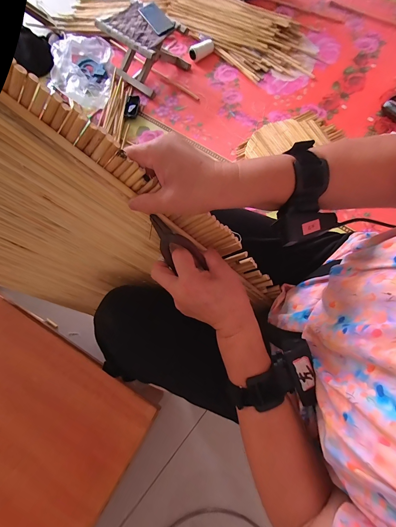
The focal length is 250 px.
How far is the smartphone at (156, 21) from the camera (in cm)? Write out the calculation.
Edge pixels: (145, 4), (169, 33)
True size parallel to the image plane ≈ 13.6 cm
Size in the image = sqrt((169 - 145)^2 + (33 - 4)^2) = 38 px
Depth = focal length * true size / size in the image = 250 * 13.6 / 38 = 89.5 cm
